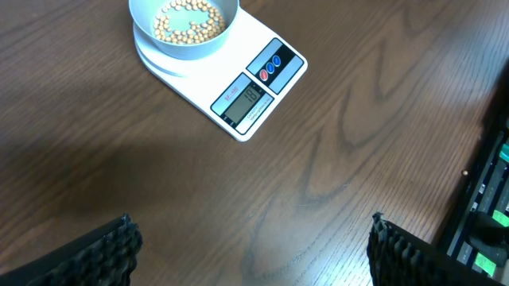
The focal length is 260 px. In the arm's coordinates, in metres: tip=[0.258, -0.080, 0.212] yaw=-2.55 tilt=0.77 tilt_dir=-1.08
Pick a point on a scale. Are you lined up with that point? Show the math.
Scale: at (235, 83)
Going straight down, the gripper lands at: (237, 228)
Gap right in the image ≈ -0.008 m
Gap up in the image ≈ 0.179 m
Image right, in the arm's axes = (cos(yaw), sin(yaw)) = (cos(-2.55), sin(-2.55)) = (-0.830, -0.558)
Image up, in the arm's axes = (-sin(yaw), cos(yaw)) = (0.558, -0.830)
Move = gap right × image right + gap up × image up = -0.008 × (-0.830, -0.558) + 0.179 × (0.558, -0.830) = (0.107, -0.144) m
New position = tip + move = (0.258, -0.080) + (0.107, -0.144) = (0.365, -0.224) m
Distance to move = √(0.107² + (-0.144)²) = 0.179 m
Lined up (within 0.02 m)? 0.179 ≥ 0.02, so no
